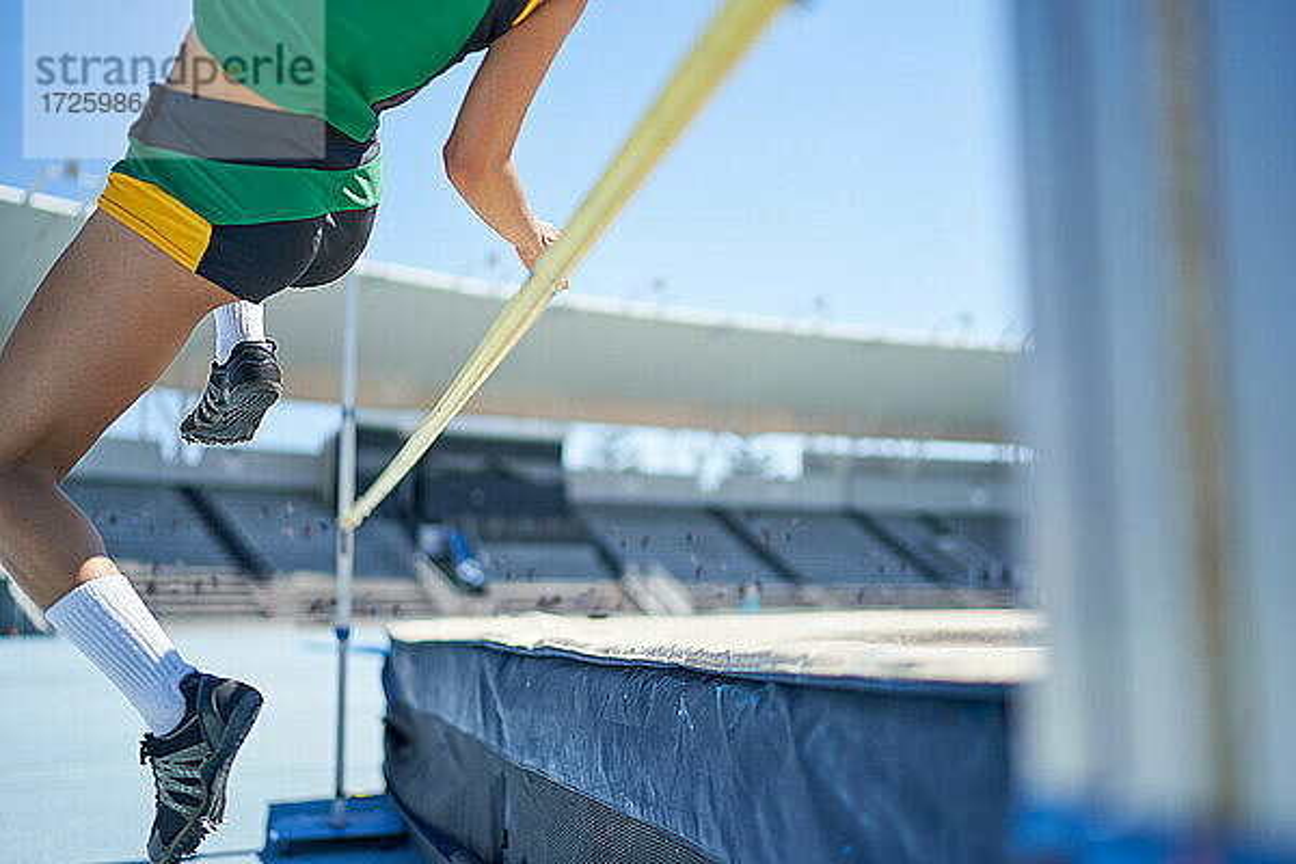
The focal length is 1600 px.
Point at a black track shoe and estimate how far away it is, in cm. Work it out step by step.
Position in the image: (236, 396)
Endpoints: (199, 443), (273, 344)
Size in the image = sqrt((273 - 199)**2 + (443 - 344)**2) = 124 px
Physical size ~ 17.2 cm
Depth = focal length * physical size / size in the image = 1600 * 17.2 / 124 = 221.9 cm
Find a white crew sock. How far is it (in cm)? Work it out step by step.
Position in the image: (126, 646)
Endpoints: (78, 586), (182, 718)
Size in the image = sqrt((182 - 78)**2 + (718 - 586)**2) = 168 px
Physical size ~ 20.1 cm
Depth = focal length * physical size / size in the image = 1600 * 20.1 / 168 = 191.4 cm
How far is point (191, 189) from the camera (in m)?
1.893
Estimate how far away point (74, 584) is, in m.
1.932
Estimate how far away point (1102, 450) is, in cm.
133.1
